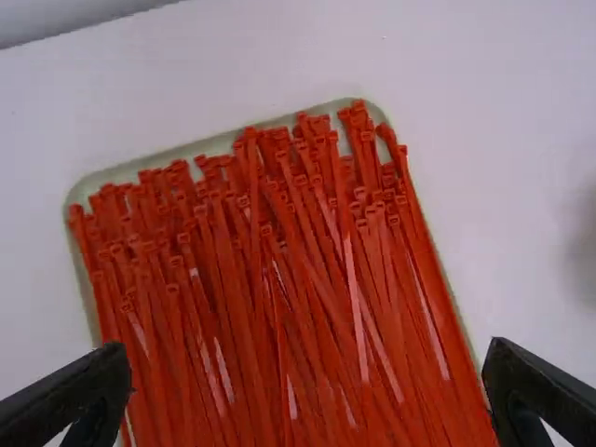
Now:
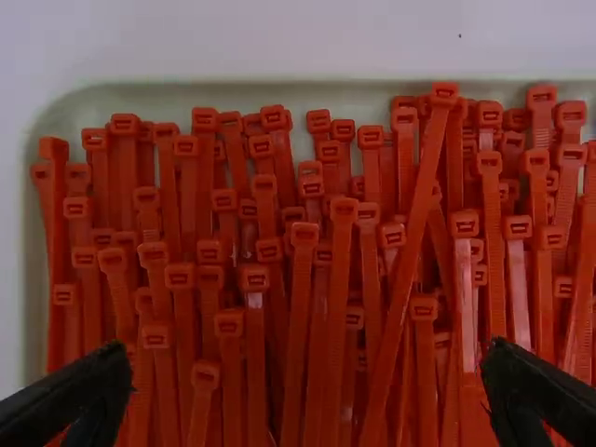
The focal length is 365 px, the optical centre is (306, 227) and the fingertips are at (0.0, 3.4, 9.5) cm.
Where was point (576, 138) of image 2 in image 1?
[323, 132]
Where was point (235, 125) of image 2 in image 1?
[160, 174]
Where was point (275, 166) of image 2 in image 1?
[183, 187]
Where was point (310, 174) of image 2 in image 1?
[200, 185]
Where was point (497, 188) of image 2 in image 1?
[289, 166]
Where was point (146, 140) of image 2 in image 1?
[119, 193]
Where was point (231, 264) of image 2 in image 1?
[173, 237]
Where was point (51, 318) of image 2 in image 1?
[94, 288]
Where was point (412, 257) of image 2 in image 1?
[255, 208]
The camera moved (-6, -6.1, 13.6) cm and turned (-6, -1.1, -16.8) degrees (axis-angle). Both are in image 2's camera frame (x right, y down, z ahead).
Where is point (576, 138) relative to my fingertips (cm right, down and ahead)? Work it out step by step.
Same point in image 1: (323, 132)
Lens distortion: small
Corrected for the turn = (323, 132) rotated by (6, 1.1, 16.8) degrees = (364, 101)
Parallax in x = 364 - 576 = -212 px
Pixels from centre = 364 - 306 = 58 px
Depth = (focal length * move right - pixels from centre * move ahead) / parallax = (365 * (-6) - 58 * 13.6) / (-212) = (-2190 - 788.8) / (-212) = -2978.8 / (-212) = 14.1 cm
Right of the camera ~ 10.6 cm
Down from the camera ~ -3.5 cm
From the fingertips = (right, down, depth) - fingertips = (10.6, -3.5, 14.1) - (0.0, 3.4, 9.5) = (10.6, -6.9, 4.6) cm
If I closed now, would that point be between the fingertips? no
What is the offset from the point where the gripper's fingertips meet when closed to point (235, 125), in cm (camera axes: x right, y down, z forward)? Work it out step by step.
Same point in image 1: (160, 174)
Lens distortion: small
Corrected for the turn = (160, 174) rotated by (6, 1.1, 16.8) degrees = (192, 95)
Parallax in x = 192 - 235 = -43 px
Pixels from centre = 192 - 306 = -114 px
Depth = (focal length * move right - pixels from centre * move ahead) / parallax = (365 * (-6) - (-114) * 13.6) / (-43) = (-2190 - (-1550.4)) / (-43) = -639.6 / (-43) = 14.9 cm
Right of the camera = (x - centre x) * depth / focal length = (235 - 306) * 14.9 / 365 = -2.9 cm
Down from the camera = (y - centre y) * depth / focal length = (125 - 227) * 14.9 / 365 = -4.2 cm
From the fingertips = (right, down, depth) - fingertips = (-2.9, -4.2, 14.9) - (0.0, 3.4, 9.5) = (-2.9, -7.6, 5.4) cm
If I closed now, would that point be between the fingertips? no
